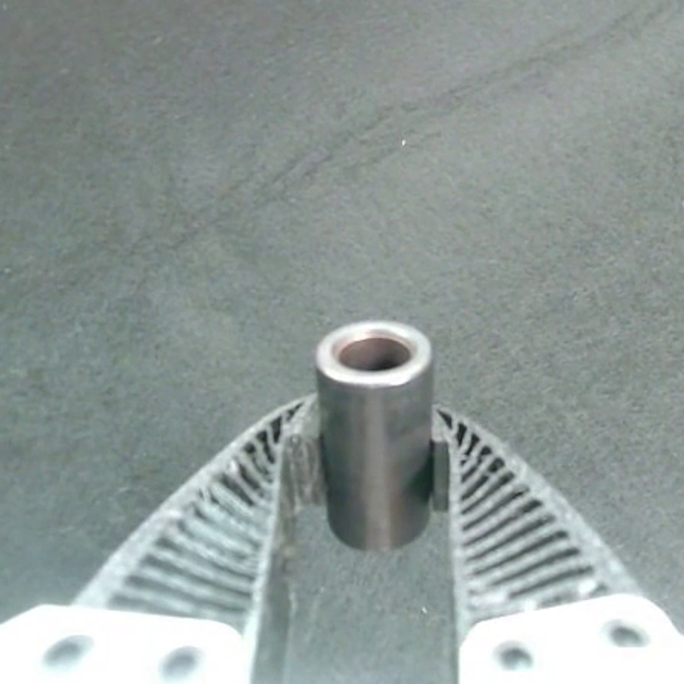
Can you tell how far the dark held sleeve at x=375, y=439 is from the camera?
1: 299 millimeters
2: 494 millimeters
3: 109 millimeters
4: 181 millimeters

3

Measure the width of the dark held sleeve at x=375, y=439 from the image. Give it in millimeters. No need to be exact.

18 millimeters

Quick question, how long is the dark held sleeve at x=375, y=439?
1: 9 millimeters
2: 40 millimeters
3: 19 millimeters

2

